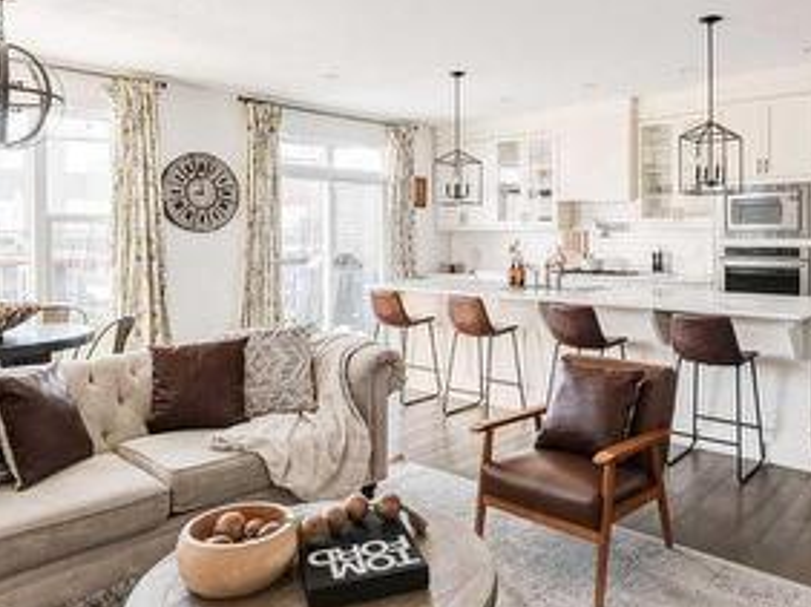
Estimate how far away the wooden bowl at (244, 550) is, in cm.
168.0
